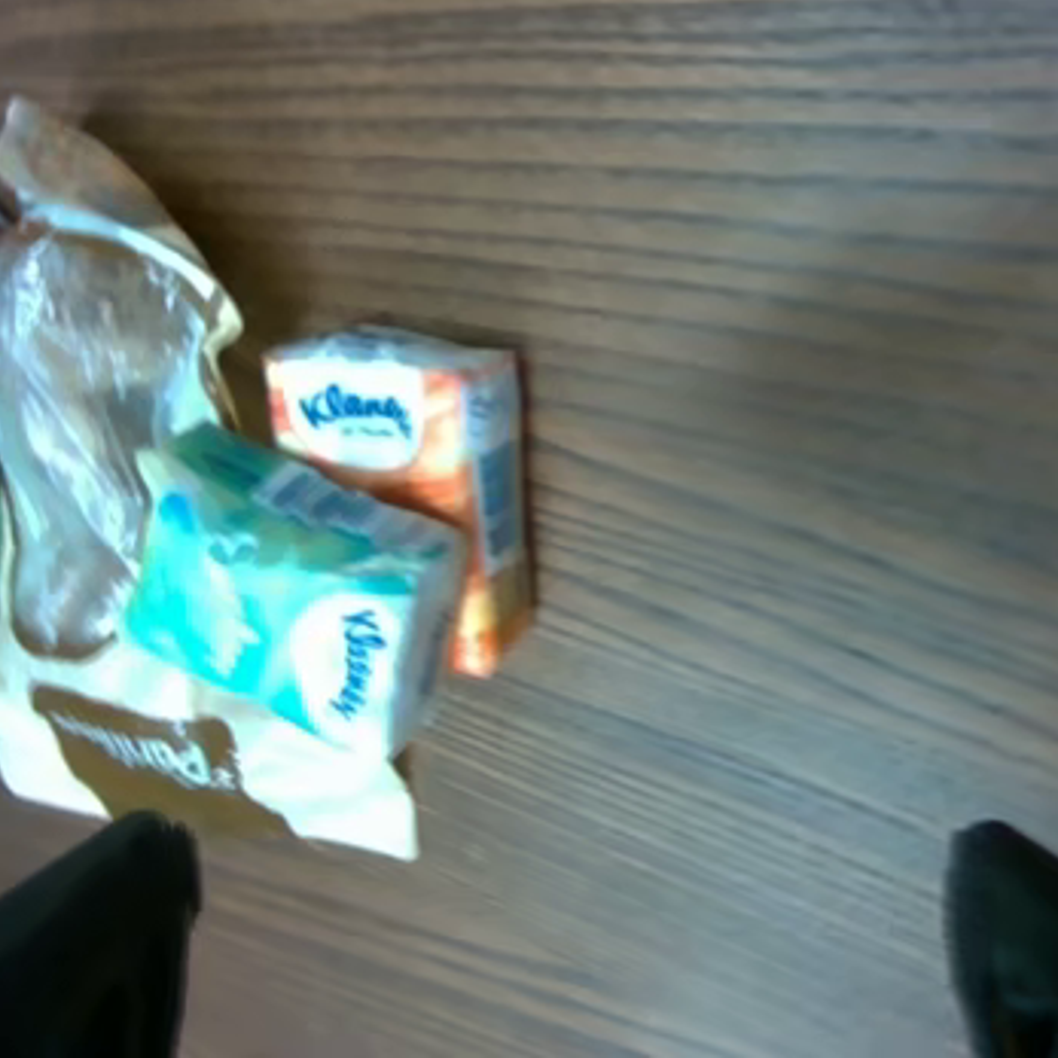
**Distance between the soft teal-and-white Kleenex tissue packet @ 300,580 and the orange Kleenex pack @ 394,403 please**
4.3 cm

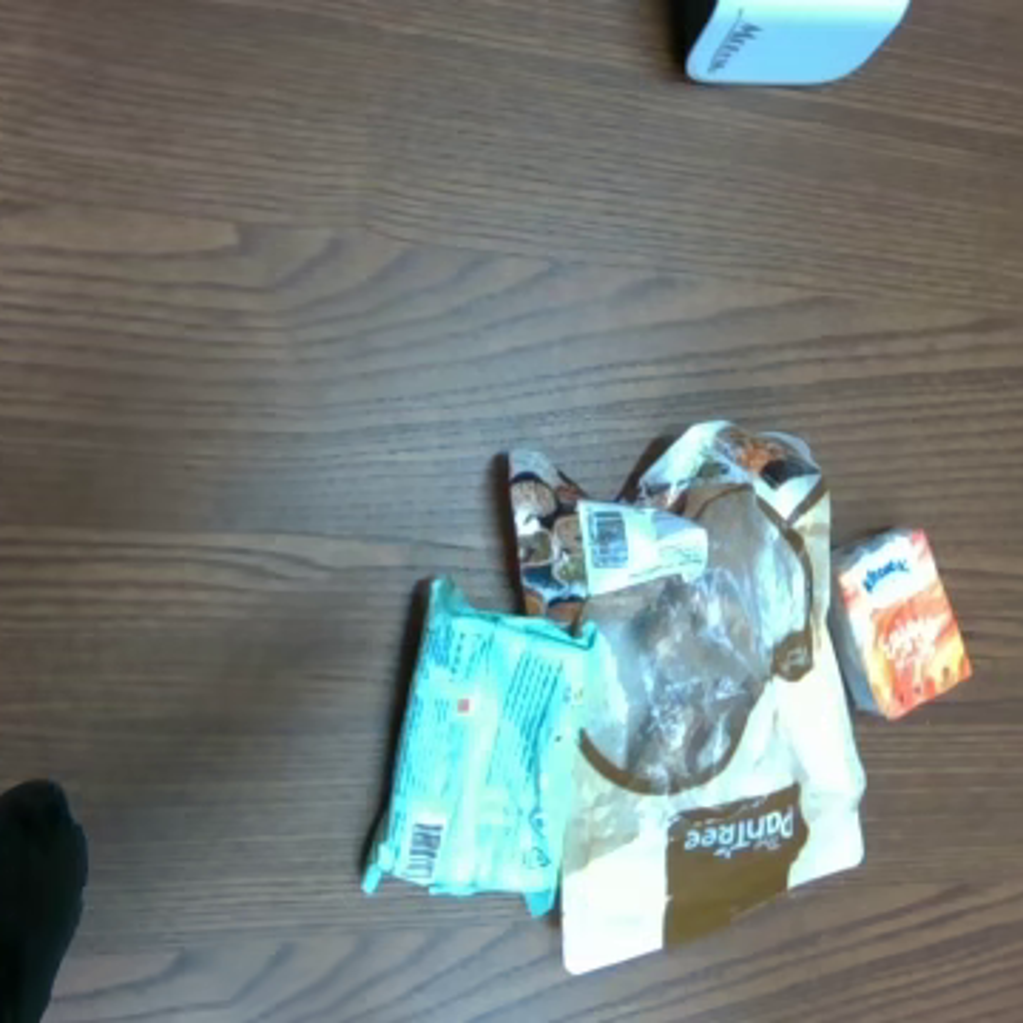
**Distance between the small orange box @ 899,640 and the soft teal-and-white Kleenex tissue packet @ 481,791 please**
19.7 cm

